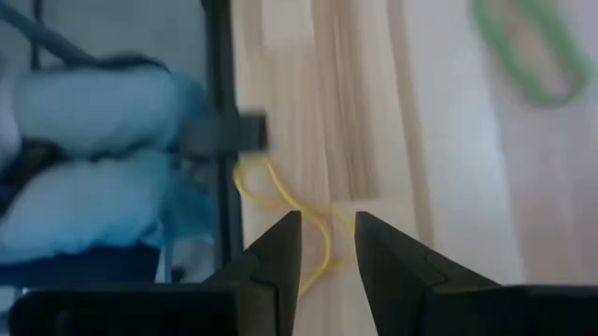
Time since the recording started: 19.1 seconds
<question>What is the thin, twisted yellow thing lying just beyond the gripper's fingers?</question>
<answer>A rubber band, by the look of it</answer>
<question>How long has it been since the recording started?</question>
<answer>It has been 19.1 seconds since the recording started.</answer>
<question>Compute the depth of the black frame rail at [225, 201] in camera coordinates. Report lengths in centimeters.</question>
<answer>19.0 cm</answer>
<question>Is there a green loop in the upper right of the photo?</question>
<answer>Yes, there is a green loop in the upper right.</answer>
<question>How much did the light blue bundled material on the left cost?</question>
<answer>The photo can't show what the light blue material cost.</answer>
